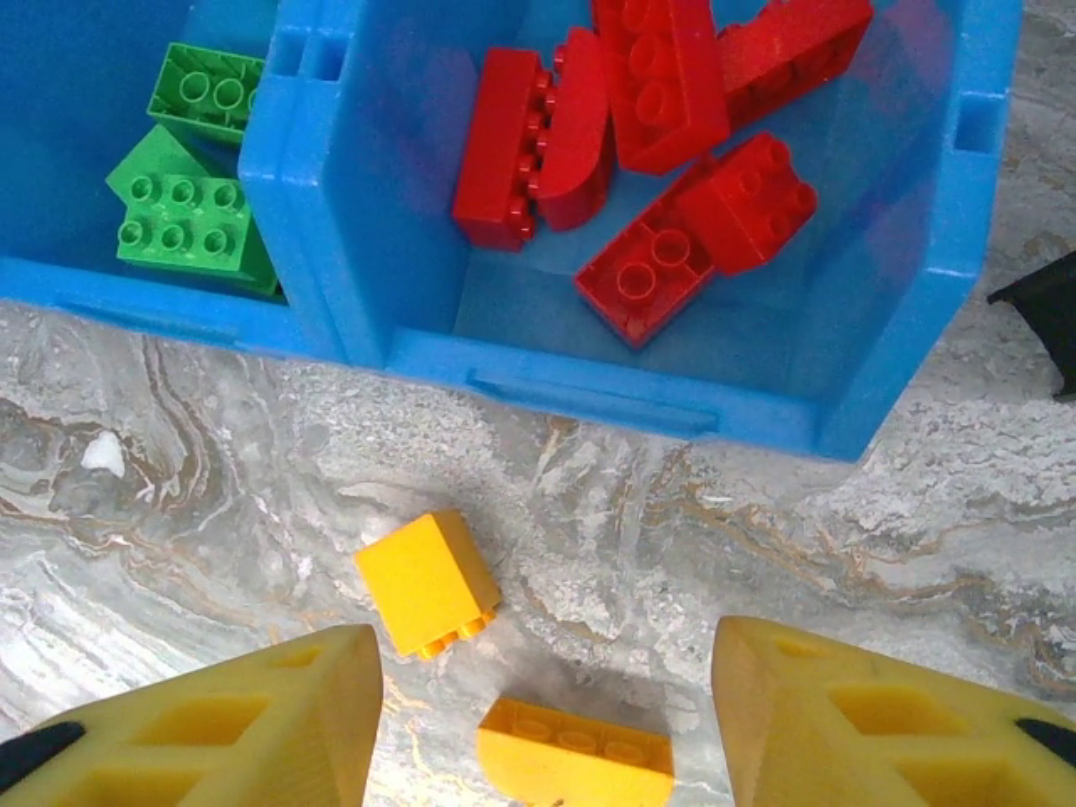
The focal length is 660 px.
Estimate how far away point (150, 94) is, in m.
0.282
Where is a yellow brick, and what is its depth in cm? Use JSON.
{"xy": [431, 584], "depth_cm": 21.8}
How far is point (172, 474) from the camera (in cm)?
27.3
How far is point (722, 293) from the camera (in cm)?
24.1
